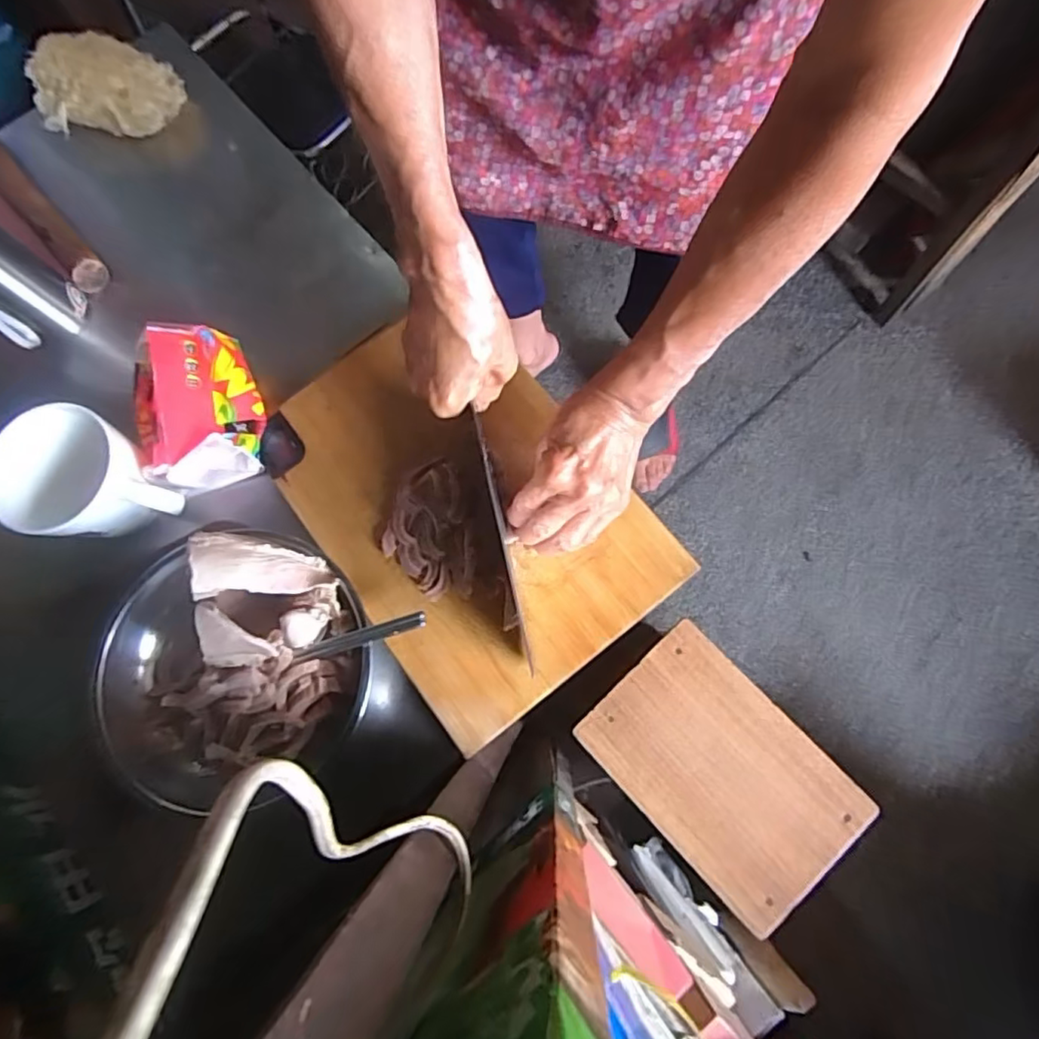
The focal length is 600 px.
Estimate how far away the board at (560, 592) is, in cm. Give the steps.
Edges: (339, 360), (585, 666)
True size ≈ 31.8 cm
Apparent size = √((585 − 339)² + (666 − 360)²) = 393 px
Depth = focal length × true size ÷ apparent size = 600 × 31.8 ÷ 393 = 48.5 cm
